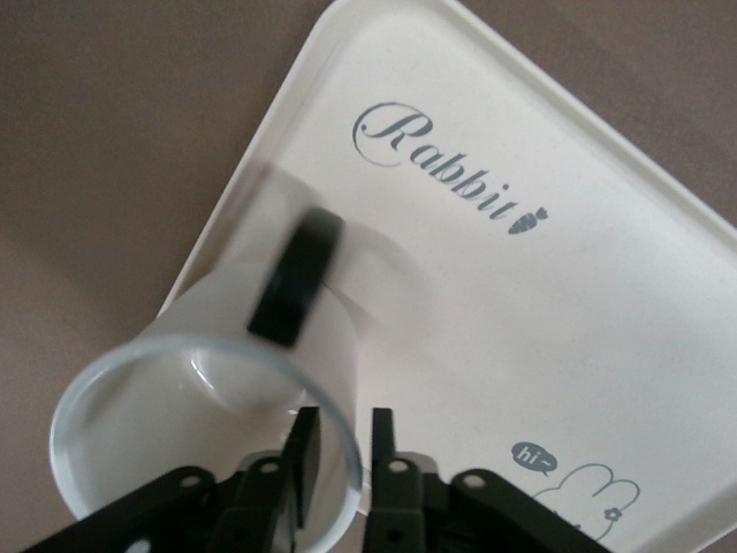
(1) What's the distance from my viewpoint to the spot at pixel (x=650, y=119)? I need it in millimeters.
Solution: It's roughly 171 mm from the lens.
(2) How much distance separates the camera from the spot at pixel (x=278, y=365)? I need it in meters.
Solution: Its depth is about 0.133 m.
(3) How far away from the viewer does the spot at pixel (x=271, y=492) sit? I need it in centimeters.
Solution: Its depth is about 10.7 cm.
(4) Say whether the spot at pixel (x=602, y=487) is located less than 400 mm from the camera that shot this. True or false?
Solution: true
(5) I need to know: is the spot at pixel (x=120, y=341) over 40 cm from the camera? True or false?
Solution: false
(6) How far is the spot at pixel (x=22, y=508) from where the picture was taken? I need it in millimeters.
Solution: Estimated at 278 mm.
